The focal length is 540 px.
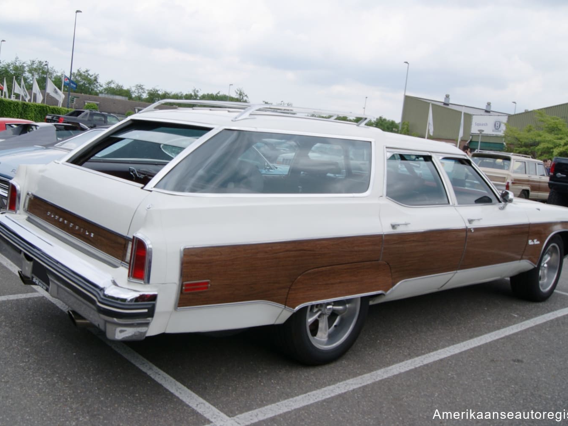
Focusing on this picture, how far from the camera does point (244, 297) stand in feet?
10.1

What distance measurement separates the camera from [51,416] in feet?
9.26

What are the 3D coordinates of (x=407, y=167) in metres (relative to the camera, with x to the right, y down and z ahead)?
(1.00, -0.36, 4.30)

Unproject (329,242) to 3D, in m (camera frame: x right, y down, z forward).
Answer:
(0.29, 0.19, 3.41)

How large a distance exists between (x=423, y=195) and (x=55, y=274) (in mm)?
2759

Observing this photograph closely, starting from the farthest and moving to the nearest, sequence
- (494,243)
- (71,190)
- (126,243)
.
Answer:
(494,243), (71,190), (126,243)

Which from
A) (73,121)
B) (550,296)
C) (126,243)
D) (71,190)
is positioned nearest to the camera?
(126,243)

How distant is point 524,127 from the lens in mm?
37726

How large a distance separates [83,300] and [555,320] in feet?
14.7

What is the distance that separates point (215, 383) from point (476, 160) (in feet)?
43.0

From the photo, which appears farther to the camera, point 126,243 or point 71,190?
point 71,190

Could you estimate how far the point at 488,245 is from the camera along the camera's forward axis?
4688mm

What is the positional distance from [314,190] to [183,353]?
4.79ft

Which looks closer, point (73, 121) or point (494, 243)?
point (494, 243)

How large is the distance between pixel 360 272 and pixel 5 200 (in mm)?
4735

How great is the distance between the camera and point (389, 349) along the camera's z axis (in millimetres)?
4183

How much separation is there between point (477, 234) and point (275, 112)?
6.57ft

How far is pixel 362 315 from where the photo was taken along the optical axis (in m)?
3.82

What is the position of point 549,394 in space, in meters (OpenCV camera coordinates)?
(1.81, 1.23, 3.62)

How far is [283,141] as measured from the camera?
12.2ft

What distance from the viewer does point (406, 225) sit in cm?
393

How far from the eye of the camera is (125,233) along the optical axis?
9.66ft
